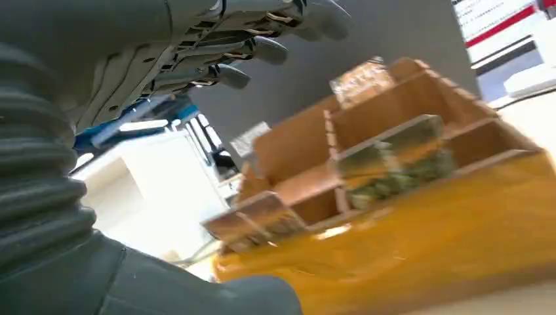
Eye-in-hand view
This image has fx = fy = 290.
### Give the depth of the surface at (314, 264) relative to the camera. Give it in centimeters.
15.1 centimeters

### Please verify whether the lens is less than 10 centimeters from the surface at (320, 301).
no

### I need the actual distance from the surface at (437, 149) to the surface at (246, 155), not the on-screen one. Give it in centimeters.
27.2 centimeters

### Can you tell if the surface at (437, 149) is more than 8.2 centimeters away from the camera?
yes

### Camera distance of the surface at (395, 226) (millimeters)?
138 millimeters

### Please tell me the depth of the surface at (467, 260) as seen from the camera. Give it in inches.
5.4 inches

